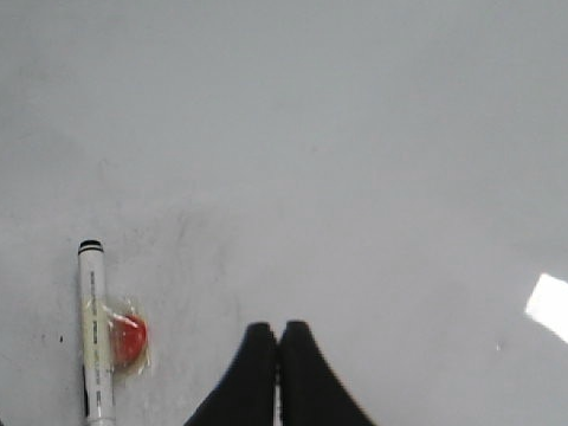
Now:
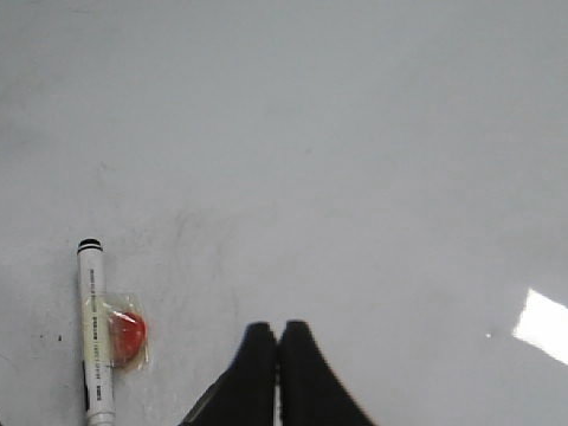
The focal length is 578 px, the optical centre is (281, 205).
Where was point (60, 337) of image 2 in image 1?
[62, 338]
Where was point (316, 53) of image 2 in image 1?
[324, 46]
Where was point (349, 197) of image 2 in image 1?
[355, 199]
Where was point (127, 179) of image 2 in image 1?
[130, 175]
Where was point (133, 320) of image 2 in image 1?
[134, 323]
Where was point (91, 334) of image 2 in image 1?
[91, 338]
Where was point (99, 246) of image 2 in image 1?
[100, 247]
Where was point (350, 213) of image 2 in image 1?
[356, 217]
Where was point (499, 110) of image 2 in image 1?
[513, 110]
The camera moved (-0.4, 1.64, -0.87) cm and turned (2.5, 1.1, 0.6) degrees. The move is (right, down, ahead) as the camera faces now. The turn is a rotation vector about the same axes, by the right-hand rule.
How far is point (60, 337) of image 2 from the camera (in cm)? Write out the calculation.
Same point in image 1: (62, 338)
Lens distortion: small
Corrected for the turn = (62, 338) rotated by (-2.5, -1.1, -0.6) degrees = (48, 368)
Disparity in y = 368 - 337 = 31 px
Pixels from centre = 368 - 205 = 163 px
Depth = (focal length * move down - pixels from centre * move ahead) / disparity = (578 * 1.64 - 163 * (-0.87)) / 31 = (947.92 - (-141.81)) / 31 = 1089.73 / 31 = 35.2 cm
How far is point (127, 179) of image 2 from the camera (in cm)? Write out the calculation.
Same point in image 1: (130, 175)
Lens distortion: small
Corrected for the turn = (130, 175) rotated by (-2.5, -1.1, -0.6) degrees = (118, 202)
Disparity in y = 202 - 179 = 23 px
Pixels from centre = 202 - 205 = -3 px
Depth = (focal length * move down - pixels from centre * move ahead) / disparity = (578 * 1.64 - (-3) * (-0.87)) / 23 = (947.92 - 2.61) / 23 = 945.31 / 23 = 41.1 cm
